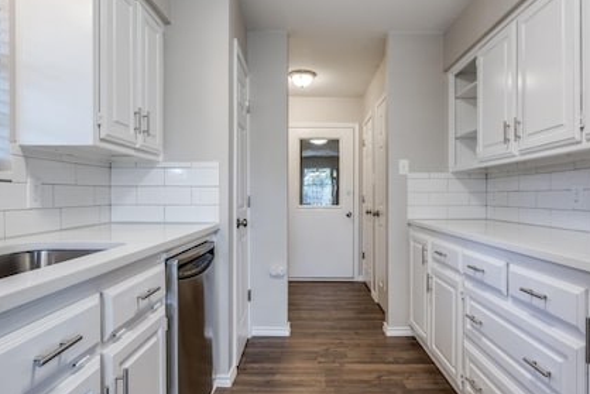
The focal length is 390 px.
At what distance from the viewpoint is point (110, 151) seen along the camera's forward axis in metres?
1.88

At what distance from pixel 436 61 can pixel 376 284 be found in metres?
2.20

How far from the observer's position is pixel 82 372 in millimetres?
973

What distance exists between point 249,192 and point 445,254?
1.46m

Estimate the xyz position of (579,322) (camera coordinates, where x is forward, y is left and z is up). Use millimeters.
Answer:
(1098, -832, -367)

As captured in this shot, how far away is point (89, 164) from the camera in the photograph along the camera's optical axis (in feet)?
6.83

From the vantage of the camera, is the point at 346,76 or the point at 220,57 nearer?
the point at 220,57

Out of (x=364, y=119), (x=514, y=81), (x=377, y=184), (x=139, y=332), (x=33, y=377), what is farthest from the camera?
(x=364, y=119)

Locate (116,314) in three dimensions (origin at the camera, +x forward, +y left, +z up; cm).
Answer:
(113, 50, -33)

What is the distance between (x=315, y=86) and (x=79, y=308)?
3.99 metres

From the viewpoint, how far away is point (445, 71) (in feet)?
9.75

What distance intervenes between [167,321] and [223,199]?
2.83 feet

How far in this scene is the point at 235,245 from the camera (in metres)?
2.36

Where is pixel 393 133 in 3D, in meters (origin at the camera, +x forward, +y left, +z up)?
(3.01, -0.77, 0.49)

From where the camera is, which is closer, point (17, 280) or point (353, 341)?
point (17, 280)

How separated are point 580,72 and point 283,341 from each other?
2408 millimetres

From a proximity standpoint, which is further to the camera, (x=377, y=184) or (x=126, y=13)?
(x=377, y=184)

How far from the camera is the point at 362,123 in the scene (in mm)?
4971

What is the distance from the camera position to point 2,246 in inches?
53.5

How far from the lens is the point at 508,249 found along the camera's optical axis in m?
1.47

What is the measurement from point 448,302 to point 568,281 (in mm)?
1025

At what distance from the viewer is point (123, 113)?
6.01ft

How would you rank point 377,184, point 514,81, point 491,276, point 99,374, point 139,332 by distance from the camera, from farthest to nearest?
point 377,184 > point 514,81 > point 491,276 > point 139,332 > point 99,374
